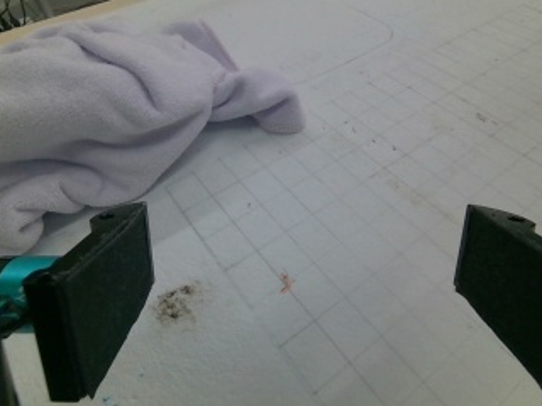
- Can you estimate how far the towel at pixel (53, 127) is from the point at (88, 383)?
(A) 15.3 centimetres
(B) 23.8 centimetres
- (A)
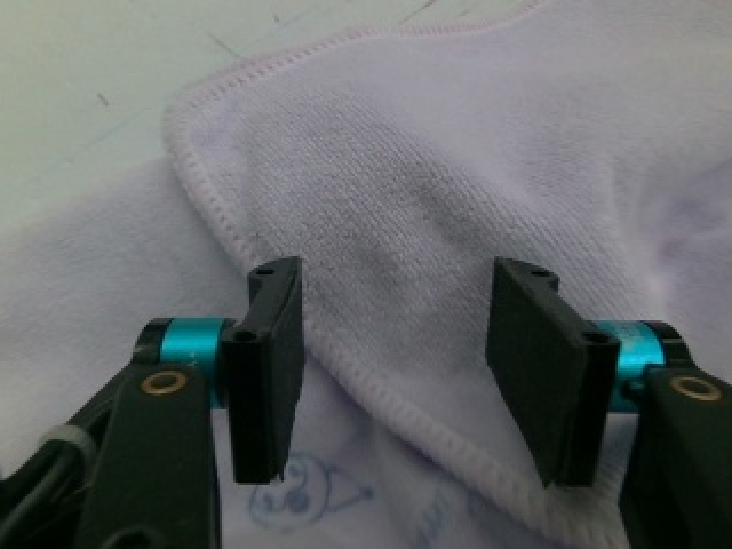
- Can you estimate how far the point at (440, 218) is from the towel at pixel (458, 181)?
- 1.0 centimetres.
